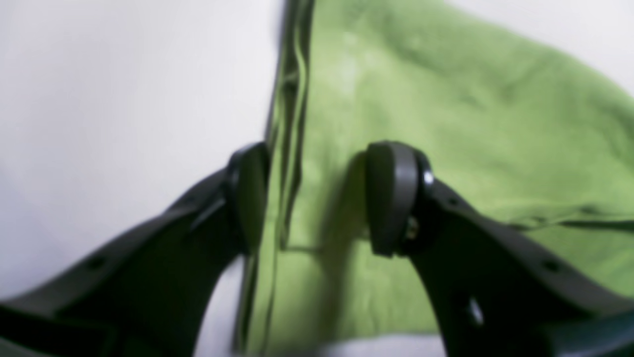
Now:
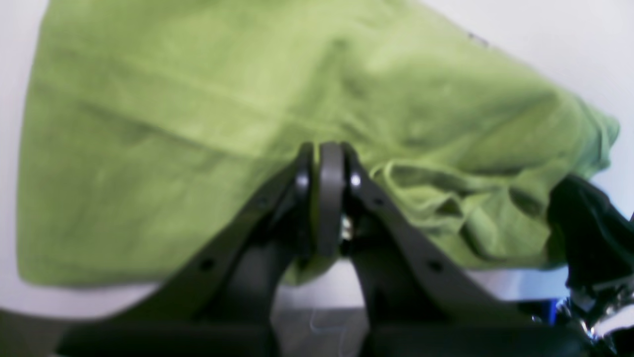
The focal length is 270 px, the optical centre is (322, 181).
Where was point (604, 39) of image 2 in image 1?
out of view
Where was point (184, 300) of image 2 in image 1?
on the gripper
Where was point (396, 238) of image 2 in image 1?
on the gripper
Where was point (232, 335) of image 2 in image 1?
on the gripper
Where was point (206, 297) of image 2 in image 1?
on the gripper
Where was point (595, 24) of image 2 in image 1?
out of view
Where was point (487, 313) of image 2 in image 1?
on the gripper
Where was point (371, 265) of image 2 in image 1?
on the gripper
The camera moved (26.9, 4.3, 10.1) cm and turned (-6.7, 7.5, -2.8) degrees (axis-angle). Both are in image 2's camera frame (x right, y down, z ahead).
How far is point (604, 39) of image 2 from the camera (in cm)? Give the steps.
Same point in image 1: out of view, so can't triangulate
Depth by eye ≈ 22.7 cm
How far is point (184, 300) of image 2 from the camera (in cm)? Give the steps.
Same point in image 1: it moves with the camera, so can't triangulate
Depth by eye ≈ 5.4 cm
